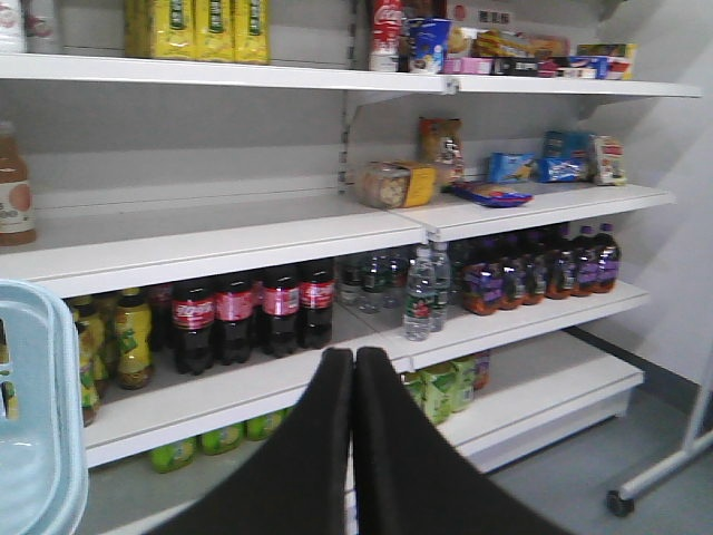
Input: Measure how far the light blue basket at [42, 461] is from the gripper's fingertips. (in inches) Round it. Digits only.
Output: 12
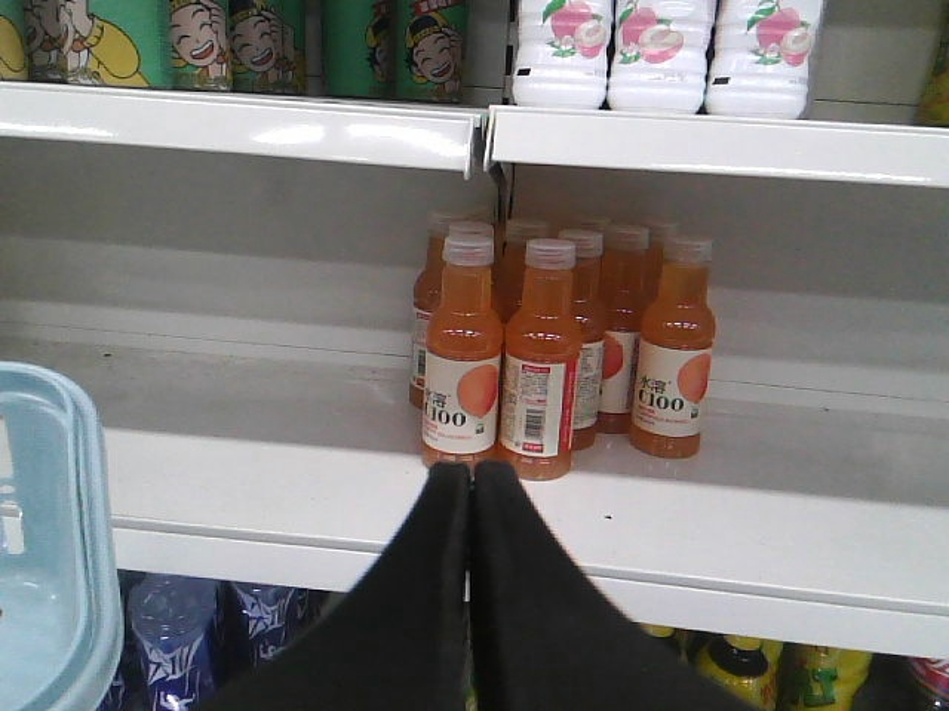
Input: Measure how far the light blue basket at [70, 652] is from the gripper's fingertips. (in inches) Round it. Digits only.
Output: 9
